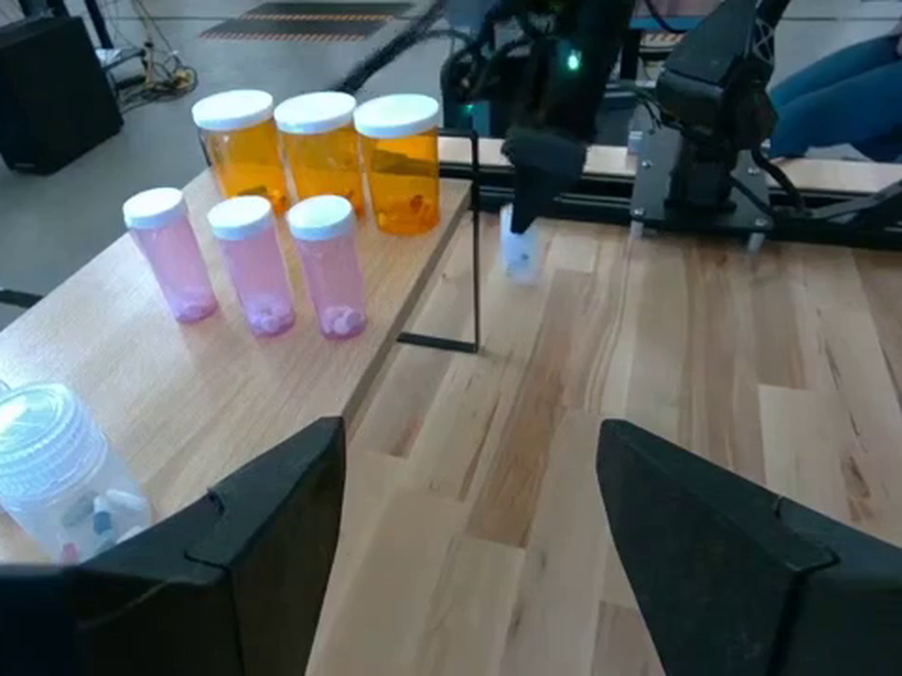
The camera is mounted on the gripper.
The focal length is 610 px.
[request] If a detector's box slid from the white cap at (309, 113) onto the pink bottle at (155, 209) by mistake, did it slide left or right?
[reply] left
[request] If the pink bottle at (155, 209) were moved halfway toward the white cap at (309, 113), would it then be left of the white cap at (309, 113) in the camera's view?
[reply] yes
